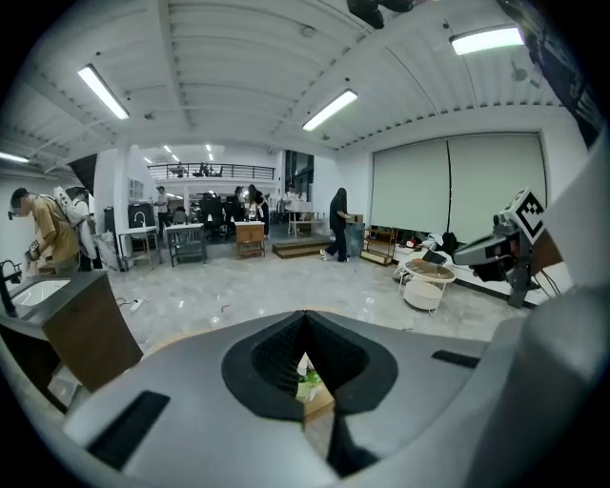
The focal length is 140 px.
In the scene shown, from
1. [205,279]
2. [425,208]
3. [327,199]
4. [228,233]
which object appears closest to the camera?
[205,279]

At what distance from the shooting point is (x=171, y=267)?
222.4 centimetres

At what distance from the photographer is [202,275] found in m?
2.049

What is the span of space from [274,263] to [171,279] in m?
1.835

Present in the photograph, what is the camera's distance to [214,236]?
3.672 meters

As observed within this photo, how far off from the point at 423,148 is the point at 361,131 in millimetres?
1364

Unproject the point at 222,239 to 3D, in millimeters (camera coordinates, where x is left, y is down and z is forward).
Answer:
(2086, -76, 3447)

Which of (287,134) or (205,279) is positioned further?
(287,134)

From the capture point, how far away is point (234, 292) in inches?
66.74

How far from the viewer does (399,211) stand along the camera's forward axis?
2768mm

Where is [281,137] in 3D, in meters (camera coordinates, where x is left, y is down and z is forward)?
(0.512, -2.510, 2.974)

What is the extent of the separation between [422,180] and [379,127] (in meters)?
1.421

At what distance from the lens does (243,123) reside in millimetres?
2333

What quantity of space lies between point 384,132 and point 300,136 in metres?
1.944

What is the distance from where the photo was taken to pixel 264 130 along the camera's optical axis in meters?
2.692

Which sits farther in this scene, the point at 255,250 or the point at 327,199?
the point at 327,199

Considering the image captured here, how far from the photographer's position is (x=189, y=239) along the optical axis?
2558 millimetres
